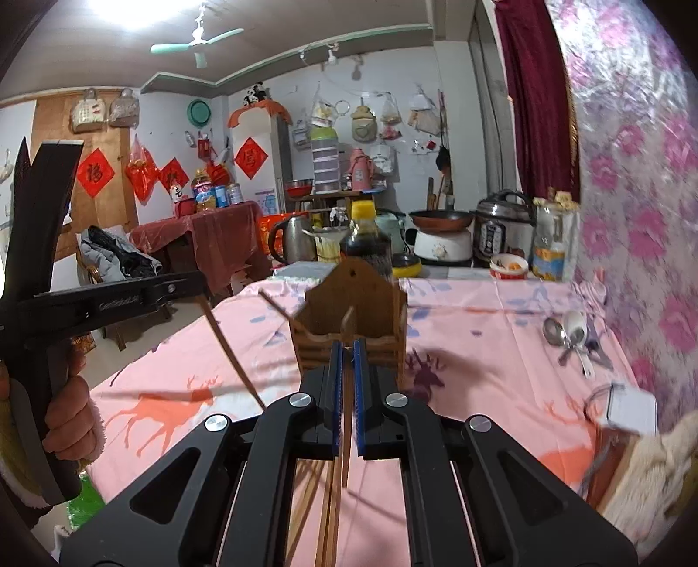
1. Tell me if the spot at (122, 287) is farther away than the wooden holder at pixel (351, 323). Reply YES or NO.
NO
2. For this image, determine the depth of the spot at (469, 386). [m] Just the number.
0.349
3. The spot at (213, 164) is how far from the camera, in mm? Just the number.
2689
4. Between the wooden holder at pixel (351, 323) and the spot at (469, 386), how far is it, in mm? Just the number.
205
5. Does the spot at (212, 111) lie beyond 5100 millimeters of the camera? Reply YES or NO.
NO
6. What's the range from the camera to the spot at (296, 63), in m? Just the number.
2.076
